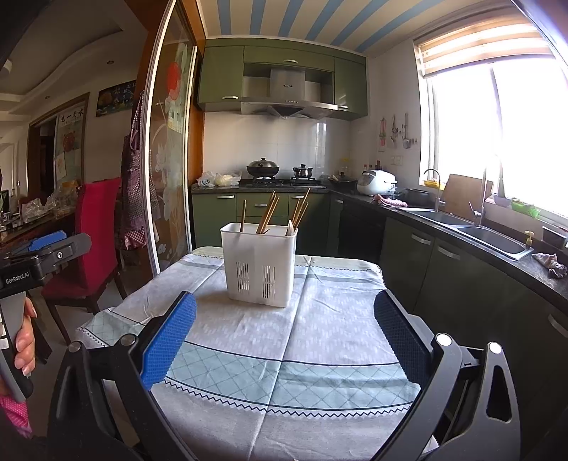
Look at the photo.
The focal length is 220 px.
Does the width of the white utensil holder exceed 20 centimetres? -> No
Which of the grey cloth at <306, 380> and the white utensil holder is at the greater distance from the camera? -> The white utensil holder
